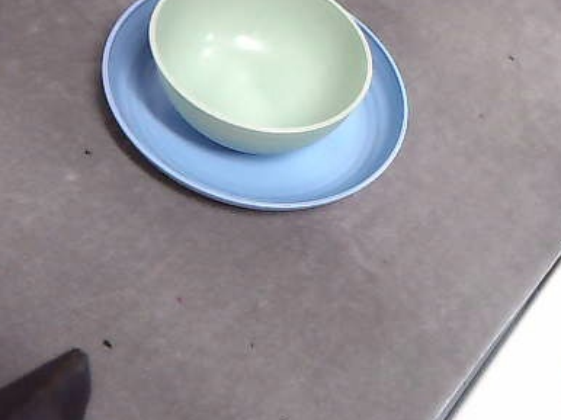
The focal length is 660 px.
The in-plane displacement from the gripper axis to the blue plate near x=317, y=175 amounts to 0.013 m to the left and 0.059 m down.
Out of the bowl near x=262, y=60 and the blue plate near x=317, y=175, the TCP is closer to the blue plate.
